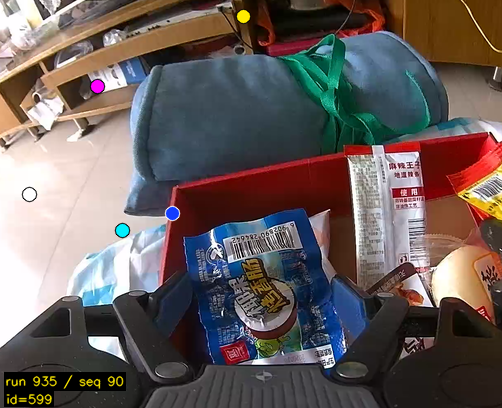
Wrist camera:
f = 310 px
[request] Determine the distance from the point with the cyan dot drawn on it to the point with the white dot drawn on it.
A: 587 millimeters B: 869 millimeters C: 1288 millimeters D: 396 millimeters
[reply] A: 587 millimeters
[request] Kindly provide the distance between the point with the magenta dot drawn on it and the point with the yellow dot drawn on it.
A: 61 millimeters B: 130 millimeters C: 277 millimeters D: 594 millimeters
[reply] D: 594 millimeters
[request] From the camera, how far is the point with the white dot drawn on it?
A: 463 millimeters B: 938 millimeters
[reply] B: 938 millimeters
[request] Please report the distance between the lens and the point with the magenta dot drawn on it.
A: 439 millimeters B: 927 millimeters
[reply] B: 927 millimeters
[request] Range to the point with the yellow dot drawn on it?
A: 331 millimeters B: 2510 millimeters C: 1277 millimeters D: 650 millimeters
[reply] D: 650 millimeters
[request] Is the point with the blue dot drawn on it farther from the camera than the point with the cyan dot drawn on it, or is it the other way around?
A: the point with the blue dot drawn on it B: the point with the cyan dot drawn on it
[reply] B: the point with the cyan dot drawn on it
